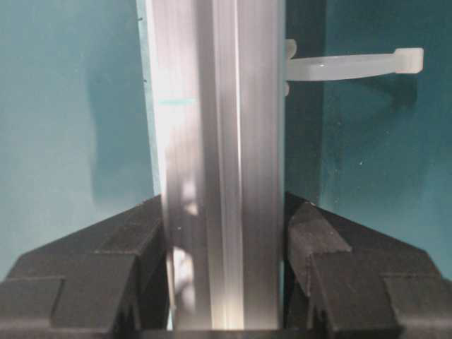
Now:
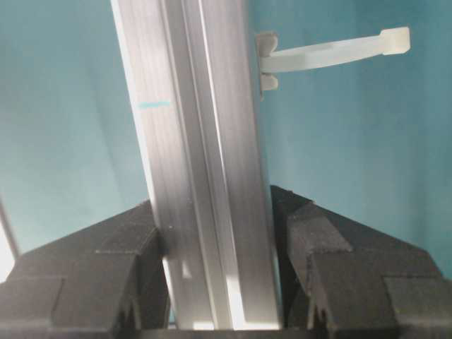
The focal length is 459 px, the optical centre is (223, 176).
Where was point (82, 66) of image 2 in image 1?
out of view
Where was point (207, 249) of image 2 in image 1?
moved
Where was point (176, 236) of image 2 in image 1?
moved
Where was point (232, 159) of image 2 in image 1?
moved
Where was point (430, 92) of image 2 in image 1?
out of view
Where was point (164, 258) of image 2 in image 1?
moved
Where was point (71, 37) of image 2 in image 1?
out of view
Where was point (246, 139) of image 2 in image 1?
moved
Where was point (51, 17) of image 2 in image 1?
out of view
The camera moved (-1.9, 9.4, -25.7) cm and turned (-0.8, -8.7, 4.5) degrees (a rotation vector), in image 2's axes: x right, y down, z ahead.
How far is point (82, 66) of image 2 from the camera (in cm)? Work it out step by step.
Same point in image 1: out of view, so can't triangulate
Depth ≈ 43.7 cm
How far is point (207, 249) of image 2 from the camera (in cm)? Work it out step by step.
Same point in image 1: it moved, so can't triangulate
Depth ≈ 11.4 cm
